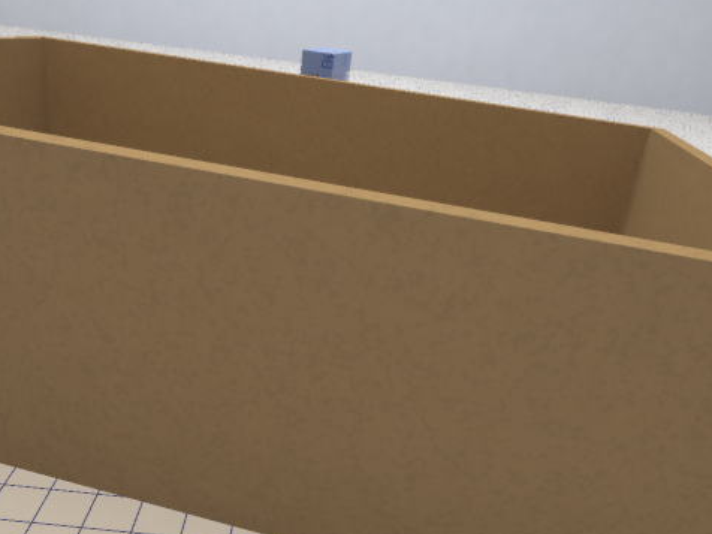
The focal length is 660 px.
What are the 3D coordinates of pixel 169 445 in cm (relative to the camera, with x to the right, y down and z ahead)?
(-8.7, 8.3, 29.9)

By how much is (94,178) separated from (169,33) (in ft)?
8.741

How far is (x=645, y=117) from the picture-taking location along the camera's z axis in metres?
2.452

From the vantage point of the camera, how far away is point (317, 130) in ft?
2.070

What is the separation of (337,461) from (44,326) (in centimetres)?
14.5

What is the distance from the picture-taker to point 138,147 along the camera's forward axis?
0.669m

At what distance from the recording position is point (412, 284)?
25.1cm

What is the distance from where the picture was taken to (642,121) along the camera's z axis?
2.294 m

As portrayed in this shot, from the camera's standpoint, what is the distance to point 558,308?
24.4 centimetres

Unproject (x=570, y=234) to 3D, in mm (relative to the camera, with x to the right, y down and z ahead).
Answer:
(75, -11, 237)

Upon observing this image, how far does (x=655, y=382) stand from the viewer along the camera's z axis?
0.809 feet

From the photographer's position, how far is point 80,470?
315 millimetres

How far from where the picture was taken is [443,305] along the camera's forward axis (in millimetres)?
252

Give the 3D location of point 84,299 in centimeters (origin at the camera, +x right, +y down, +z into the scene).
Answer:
(-11.8, 1.4, 28.1)
